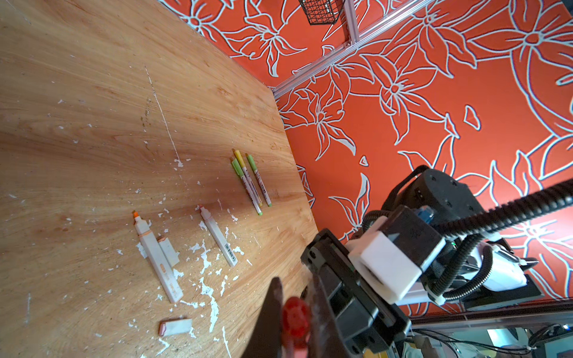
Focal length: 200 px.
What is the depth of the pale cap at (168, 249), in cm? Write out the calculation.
Real size ≈ 3.6 cm
Edge pixels: (163, 239), (176, 263)
Apparent size = √((176 − 163)² + (263 − 239)²) = 27 px
Depth = focal length × real size / apparent size = 200 × 3.6 / 27 = 26.7 cm
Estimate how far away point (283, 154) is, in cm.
76.7
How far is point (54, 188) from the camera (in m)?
0.21
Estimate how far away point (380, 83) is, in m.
0.80
